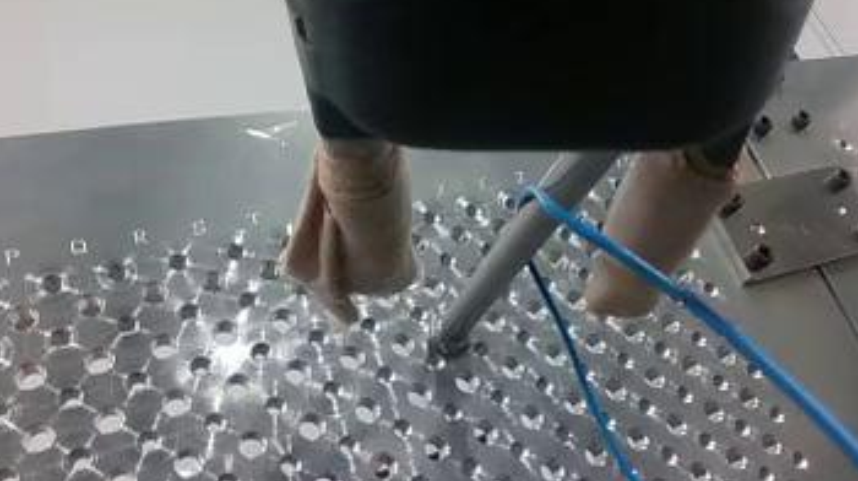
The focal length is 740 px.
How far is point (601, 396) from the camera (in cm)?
29.8
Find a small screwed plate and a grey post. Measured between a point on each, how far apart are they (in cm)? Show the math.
Small screwed plate: pixel (800, 224), depth ≈ 37.7 cm
Grey post: pixel (518, 246), depth ≈ 22.2 cm
Offset across the image ≈ 15.2 cm
Depth offset = 37.7 - 22.2 = 15.5 cm
Distance = √(offset across the image² + depth offset²) = √(15.2² + 15.5²) = 21.7 cm
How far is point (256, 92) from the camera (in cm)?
113.5
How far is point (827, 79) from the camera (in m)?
0.452
